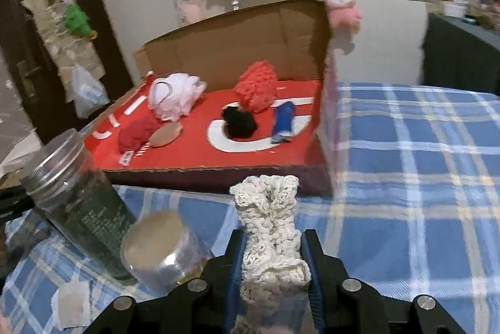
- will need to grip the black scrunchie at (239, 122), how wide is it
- 37 mm
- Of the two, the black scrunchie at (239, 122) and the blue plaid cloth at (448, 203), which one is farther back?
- The black scrunchie is more distant.
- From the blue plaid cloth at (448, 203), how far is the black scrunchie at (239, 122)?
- My estimate is 233 mm.
